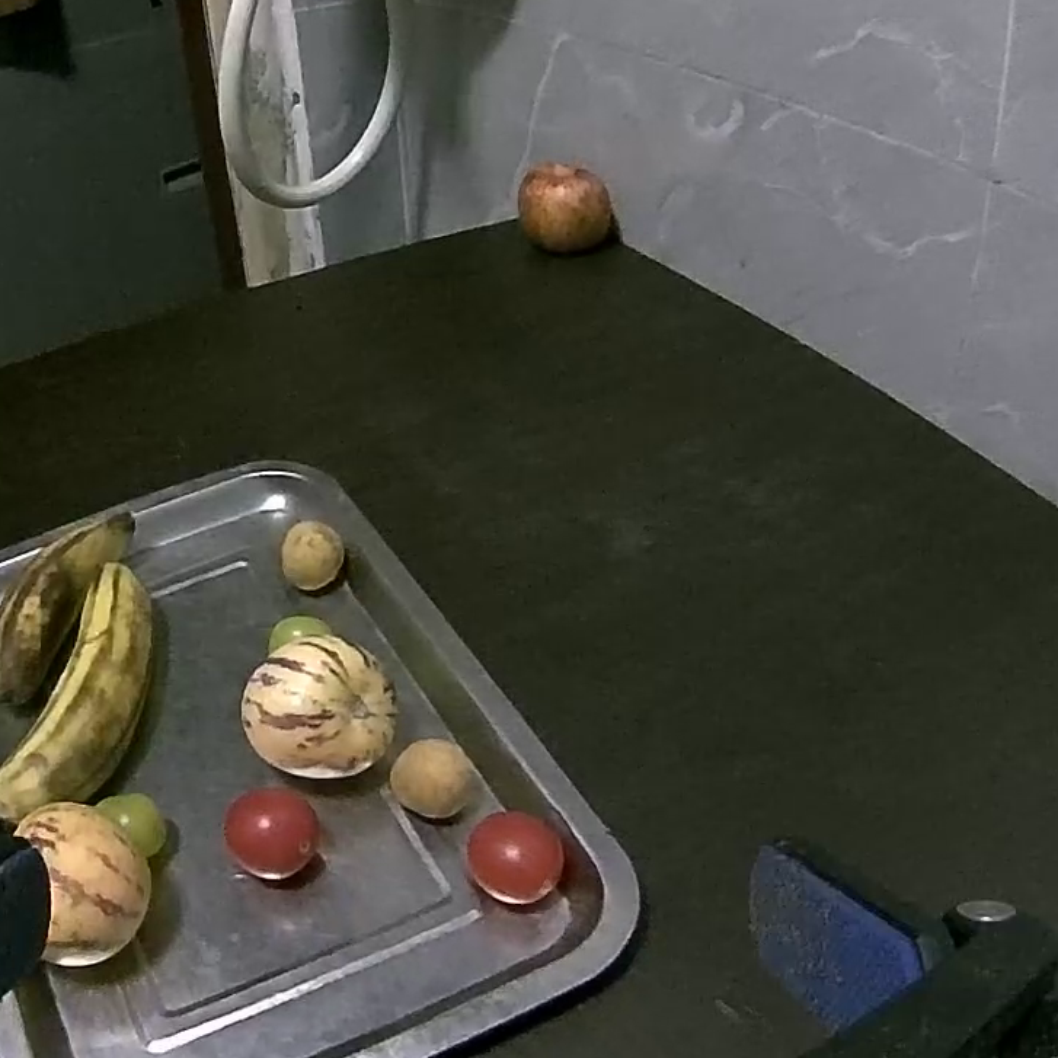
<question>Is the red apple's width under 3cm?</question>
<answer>no</answer>
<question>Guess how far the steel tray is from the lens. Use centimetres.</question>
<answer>30.6cm</answer>
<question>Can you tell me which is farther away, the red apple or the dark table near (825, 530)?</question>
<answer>the red apple</answer>
